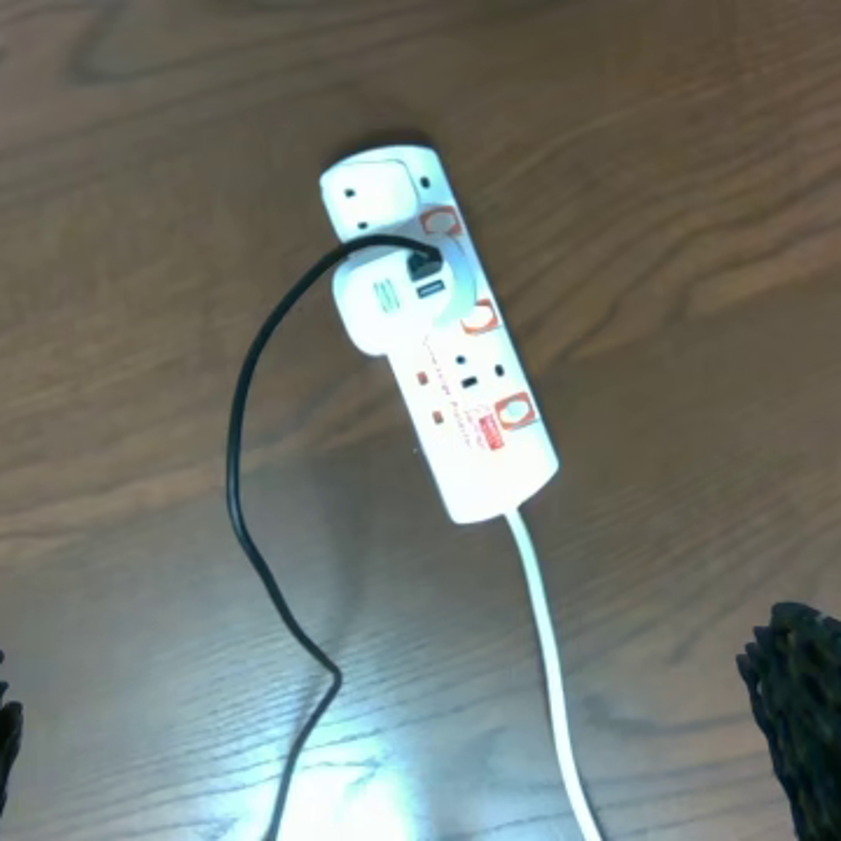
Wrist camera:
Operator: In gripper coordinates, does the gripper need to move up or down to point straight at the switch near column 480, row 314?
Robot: down
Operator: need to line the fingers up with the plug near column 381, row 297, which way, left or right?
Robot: right
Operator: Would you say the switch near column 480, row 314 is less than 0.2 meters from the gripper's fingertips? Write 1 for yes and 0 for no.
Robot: 0
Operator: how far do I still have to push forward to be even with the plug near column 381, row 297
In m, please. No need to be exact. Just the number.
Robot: 0.30
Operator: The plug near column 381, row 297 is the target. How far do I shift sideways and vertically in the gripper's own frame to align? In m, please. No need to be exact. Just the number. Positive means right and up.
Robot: (0.01, -0.03)
